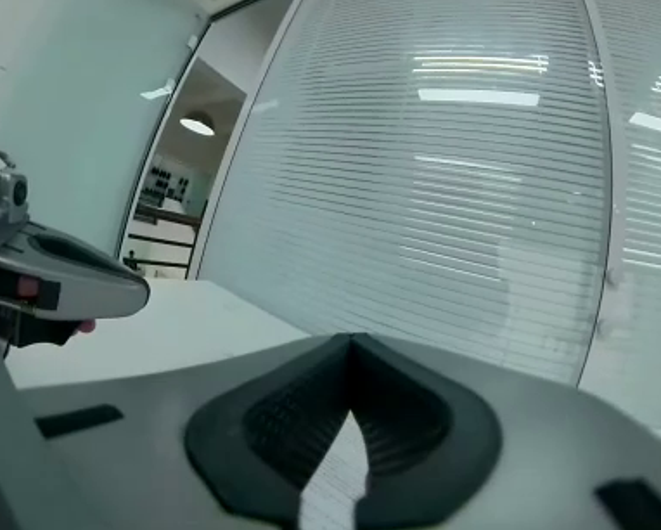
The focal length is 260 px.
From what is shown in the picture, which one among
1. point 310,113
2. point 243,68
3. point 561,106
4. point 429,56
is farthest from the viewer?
point 243,68

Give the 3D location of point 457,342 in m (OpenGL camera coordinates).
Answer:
(0.250, -0.162, -0.494)

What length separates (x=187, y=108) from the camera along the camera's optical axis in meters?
3.35

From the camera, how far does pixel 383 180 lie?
589 mm

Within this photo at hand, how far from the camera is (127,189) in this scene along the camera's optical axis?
4.158 feet

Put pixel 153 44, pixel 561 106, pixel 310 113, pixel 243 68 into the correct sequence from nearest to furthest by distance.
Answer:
pixel 561 106 < pixel 310 113 < pixel 153 44 < pixel 243 68

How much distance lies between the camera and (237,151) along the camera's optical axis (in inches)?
32.96

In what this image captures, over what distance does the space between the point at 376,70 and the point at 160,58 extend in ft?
4.78

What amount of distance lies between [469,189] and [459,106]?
21.6 centimetres

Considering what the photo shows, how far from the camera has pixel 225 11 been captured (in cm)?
113.7

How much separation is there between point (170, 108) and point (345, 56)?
1.26m

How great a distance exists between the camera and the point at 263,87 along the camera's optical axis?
0.82m

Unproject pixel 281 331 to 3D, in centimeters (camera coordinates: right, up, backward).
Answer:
(-11.1, -15.3, -59.9)

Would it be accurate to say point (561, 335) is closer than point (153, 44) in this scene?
Yes

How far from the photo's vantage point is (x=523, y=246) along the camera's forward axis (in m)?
0.44

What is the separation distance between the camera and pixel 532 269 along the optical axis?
42.9 centimetres

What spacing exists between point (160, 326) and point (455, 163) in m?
0.67

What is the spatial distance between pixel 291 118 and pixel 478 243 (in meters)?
0.66

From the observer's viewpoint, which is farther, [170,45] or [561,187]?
[170,45]

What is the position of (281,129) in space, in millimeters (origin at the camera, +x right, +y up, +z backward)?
(-166, 432, -758)

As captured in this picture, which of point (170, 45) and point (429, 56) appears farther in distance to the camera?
point (170, 45)

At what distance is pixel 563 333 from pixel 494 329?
0.14 meters

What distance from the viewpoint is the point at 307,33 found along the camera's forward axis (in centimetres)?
75.9
